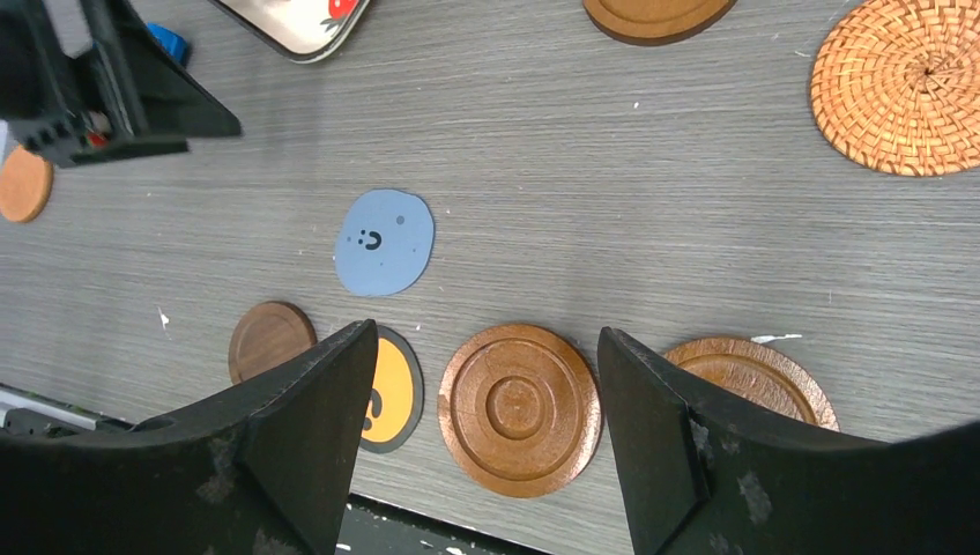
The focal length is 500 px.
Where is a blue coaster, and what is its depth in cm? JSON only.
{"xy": [386, 237], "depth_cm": 37.7}
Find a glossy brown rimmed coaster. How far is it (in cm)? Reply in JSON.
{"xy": [519, 393], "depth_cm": 32.3}
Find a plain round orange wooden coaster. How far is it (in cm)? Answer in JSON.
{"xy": [29, 170], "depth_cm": 55.2}
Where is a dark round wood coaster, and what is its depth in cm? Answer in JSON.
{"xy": [274, 335], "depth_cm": 40.1}
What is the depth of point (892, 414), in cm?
25.5
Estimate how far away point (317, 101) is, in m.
0.418
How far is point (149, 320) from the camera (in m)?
0.468
